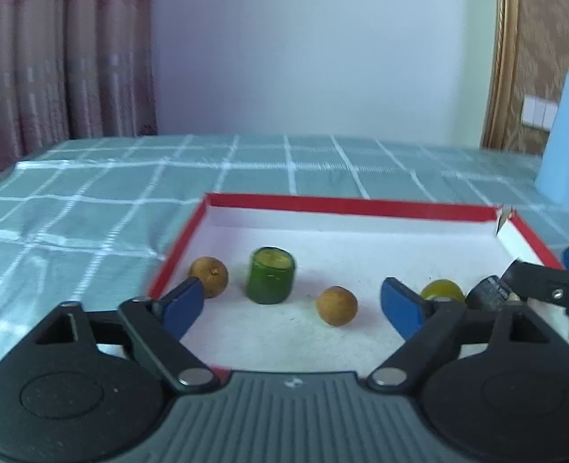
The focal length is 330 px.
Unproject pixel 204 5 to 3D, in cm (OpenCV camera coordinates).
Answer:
(-29.1, -78.5, 93.9)

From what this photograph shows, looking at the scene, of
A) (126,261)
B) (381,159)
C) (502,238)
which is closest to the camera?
(126,261)

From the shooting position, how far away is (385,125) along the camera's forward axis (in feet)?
3.377

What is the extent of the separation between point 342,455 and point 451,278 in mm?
248

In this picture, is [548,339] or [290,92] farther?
[290,92]

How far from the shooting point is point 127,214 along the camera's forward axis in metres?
0.321

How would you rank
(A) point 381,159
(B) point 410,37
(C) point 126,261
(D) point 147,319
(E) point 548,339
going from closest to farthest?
1. (E) point 548,339
2. (D) point 147,319
3. (C) point 126,261
4. (A) point 381,159
5. (B) point 410,37

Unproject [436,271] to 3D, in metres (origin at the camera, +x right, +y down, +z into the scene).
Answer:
(0.130, 0.036, 0.262)

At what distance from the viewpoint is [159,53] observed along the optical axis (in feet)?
3.470

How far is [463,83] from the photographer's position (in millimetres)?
887

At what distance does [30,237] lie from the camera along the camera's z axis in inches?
10.59

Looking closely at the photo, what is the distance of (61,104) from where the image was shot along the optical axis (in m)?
0.725

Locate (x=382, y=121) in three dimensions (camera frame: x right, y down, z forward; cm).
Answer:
(32.8, -36.2, 102.5)

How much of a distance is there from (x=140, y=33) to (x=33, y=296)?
1.164 m

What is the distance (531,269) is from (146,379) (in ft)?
0.626

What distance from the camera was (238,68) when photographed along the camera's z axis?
3.414 ft

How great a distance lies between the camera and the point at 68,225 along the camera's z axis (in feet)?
0.968

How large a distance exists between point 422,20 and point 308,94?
46.2 centimetres

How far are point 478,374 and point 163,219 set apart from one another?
1.022ft

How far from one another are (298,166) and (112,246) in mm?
274

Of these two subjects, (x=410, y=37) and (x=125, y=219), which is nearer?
(x=125, y=219)

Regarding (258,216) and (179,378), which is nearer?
(179,378)

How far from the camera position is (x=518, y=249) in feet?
0.882
